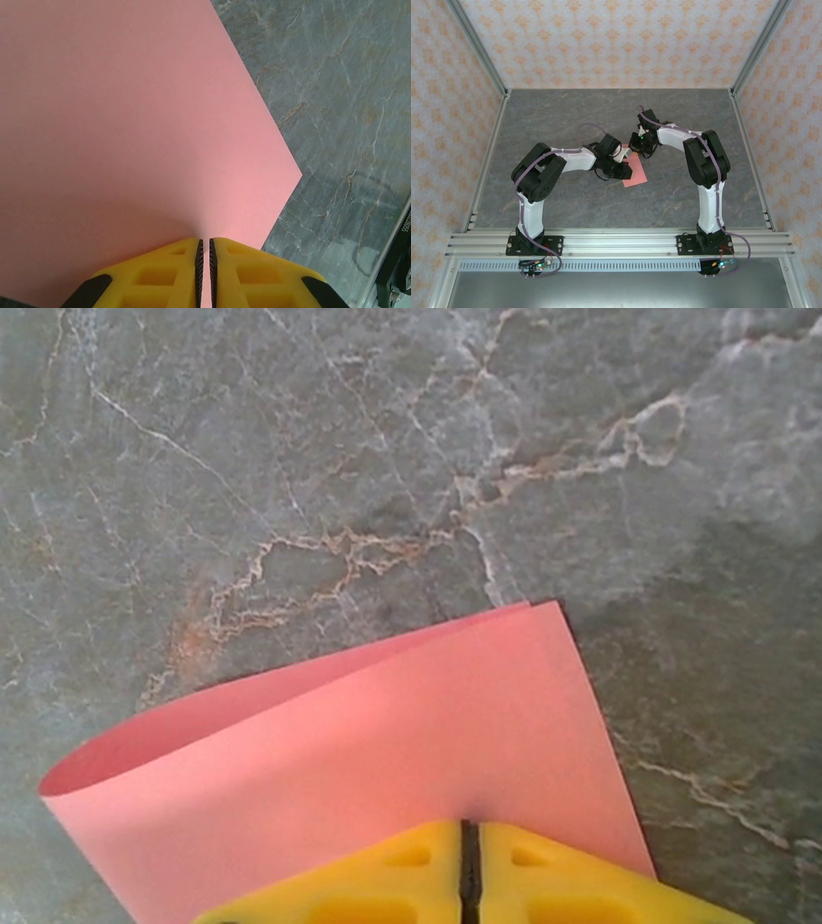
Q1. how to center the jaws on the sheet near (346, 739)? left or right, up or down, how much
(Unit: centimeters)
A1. Shift it 1.7 cm to the left and 1.7 cm up.

